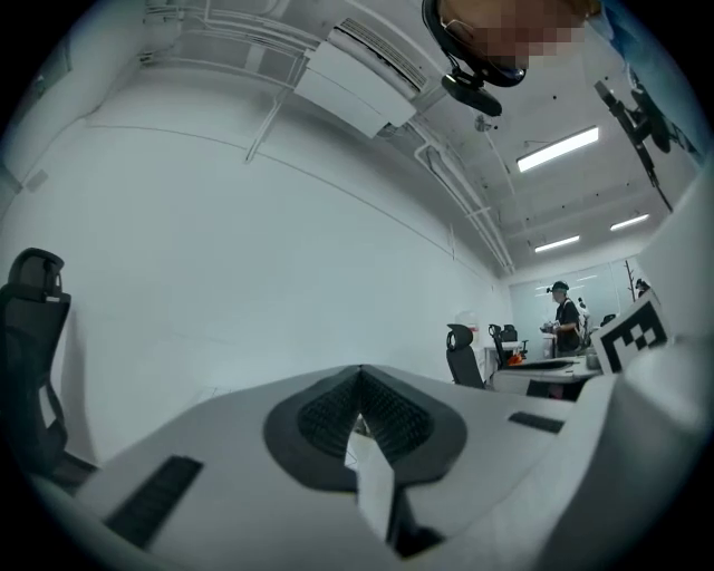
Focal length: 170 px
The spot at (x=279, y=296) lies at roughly 0.83 m from the camera.
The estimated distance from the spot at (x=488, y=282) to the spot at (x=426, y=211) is 2.59 m.
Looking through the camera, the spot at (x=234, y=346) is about 0.65 m away.
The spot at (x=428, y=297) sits 1.65 m from the camera.
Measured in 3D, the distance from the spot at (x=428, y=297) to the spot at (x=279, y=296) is 1.40 m.
